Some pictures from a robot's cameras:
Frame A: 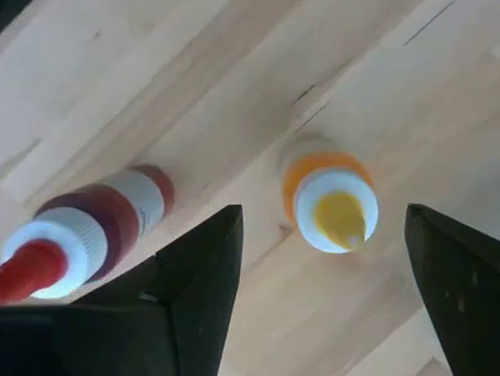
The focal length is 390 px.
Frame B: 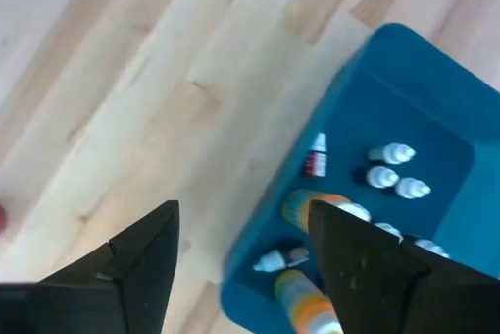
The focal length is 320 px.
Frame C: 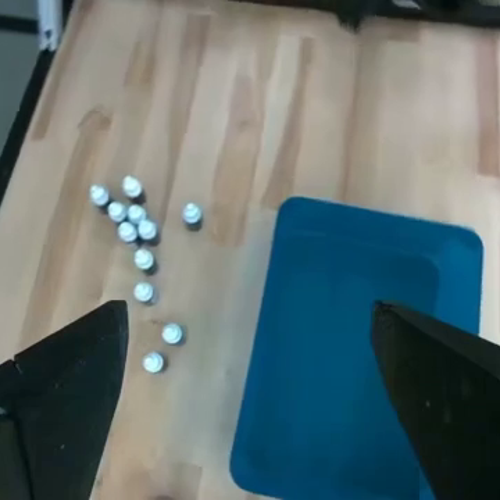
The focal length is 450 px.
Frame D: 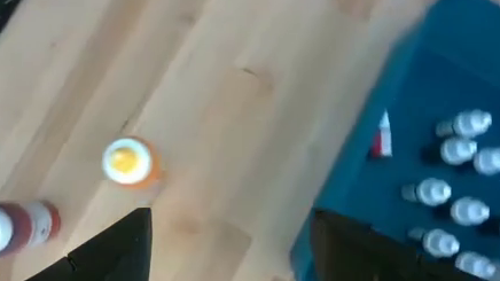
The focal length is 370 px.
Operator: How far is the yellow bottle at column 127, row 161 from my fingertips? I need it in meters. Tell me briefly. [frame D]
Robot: Around 0.120 m, I'd say.
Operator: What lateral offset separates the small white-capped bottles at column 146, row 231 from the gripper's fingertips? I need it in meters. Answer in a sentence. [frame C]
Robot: It comes to 0.081 m to the left.
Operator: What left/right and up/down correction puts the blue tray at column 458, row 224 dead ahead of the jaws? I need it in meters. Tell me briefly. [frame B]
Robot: Approximately 0.215 m to the right and 0.103 m down.
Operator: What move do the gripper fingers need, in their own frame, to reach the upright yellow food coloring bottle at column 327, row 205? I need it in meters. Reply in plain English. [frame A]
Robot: Estimate: 0.001 m to the left, 0.001 m up and 0.012 m forward.
